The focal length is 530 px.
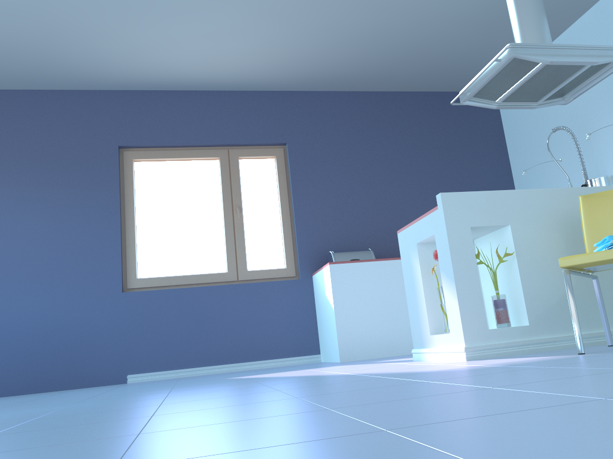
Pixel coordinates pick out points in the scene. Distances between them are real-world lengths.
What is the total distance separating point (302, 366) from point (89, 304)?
1.77 m

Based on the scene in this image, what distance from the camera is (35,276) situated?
417 centimetres

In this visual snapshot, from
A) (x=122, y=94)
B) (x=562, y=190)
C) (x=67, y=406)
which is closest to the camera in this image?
(x=67, y=406)

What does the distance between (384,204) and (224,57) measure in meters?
1.92

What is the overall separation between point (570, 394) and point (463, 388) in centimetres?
33

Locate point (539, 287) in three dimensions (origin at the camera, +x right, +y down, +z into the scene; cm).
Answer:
(113, 28, 257)

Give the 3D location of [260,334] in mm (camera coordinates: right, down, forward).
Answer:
(-381, 875, 4421)

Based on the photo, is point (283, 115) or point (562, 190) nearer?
point (562, 190)

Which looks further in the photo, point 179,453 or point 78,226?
point 78,226

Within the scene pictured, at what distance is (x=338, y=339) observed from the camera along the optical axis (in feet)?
12.9

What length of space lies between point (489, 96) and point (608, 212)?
1298mm

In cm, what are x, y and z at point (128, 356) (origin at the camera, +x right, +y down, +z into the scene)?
(-140, 100, 418)

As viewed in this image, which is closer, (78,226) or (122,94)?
(78,226)

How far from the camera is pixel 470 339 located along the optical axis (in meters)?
2.44

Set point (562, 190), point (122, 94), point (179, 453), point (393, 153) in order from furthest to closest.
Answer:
point (393, 153) → point (122, 94) → point (562, 190) → point (179, 453)

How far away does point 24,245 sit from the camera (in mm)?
4210

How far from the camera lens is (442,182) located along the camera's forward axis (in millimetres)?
5098

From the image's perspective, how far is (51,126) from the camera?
14.7 feet

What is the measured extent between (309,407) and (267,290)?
334 cm

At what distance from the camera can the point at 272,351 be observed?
4.41 metres

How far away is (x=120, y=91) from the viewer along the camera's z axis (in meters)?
4.67

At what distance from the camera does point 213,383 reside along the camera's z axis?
276 centimetres

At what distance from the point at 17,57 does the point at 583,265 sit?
13.4ft
